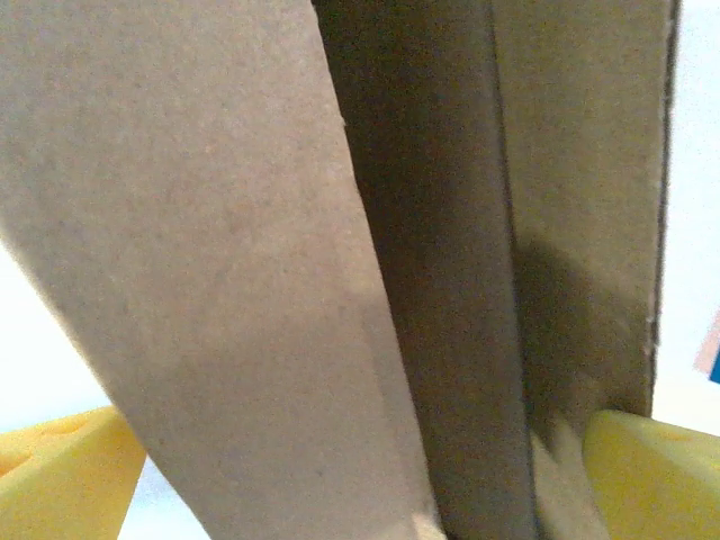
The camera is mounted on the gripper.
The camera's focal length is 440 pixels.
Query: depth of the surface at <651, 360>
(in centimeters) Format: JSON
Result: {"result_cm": 8.1}
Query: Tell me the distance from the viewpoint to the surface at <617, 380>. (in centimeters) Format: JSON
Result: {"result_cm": 8.8}
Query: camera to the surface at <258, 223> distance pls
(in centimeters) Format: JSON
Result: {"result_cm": 7.2}
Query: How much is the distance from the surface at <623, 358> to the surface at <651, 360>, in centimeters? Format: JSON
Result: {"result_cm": 0.5}
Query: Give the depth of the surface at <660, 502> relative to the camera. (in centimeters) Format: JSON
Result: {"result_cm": 7.1}
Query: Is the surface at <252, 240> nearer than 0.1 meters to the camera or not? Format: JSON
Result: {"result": true}
